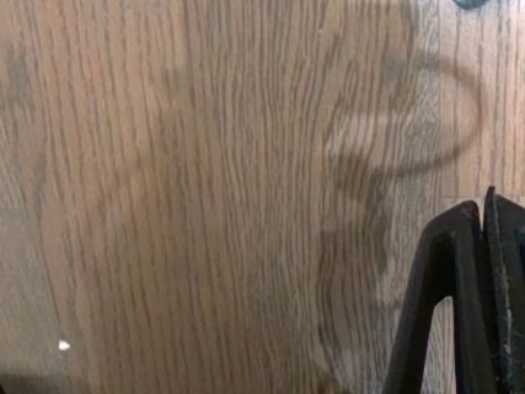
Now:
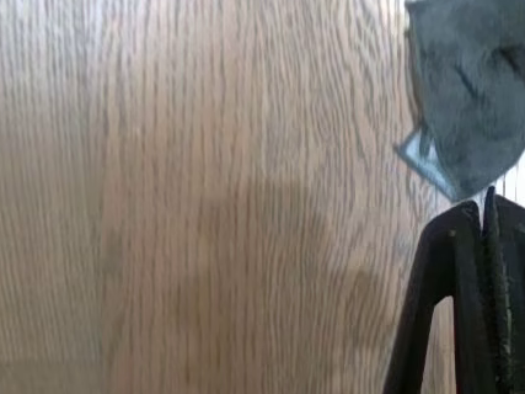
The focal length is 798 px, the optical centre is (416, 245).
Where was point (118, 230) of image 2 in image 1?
[18, 46]
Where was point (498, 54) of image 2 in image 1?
out of view
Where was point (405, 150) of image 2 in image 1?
out of view
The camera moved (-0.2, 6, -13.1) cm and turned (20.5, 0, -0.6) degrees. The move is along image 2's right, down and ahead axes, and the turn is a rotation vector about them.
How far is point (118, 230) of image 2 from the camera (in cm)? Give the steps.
Match in image 1: (18, 46)
Lens distortion: small
With the camera's turn undone = (18, 46) rotated by (-20.5, 0, 0.6) degrees = (28, 332)
Shift in y = 332 - 230 = 102 px
Pixels from centre = 332 - 245 = 87 px
Depth = (focal length * move down - pixels from centre * move ahead) / shift = (798 * 6 - 87 * (-13.1)) / 102 = (4788 - (-1139.7)) / 102 = 5927.7 / 102 = 58.1 cm
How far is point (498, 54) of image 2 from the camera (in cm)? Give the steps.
Match in image 1: out of view, so can't triangulate
Estimated depth ~ 50.4 cm
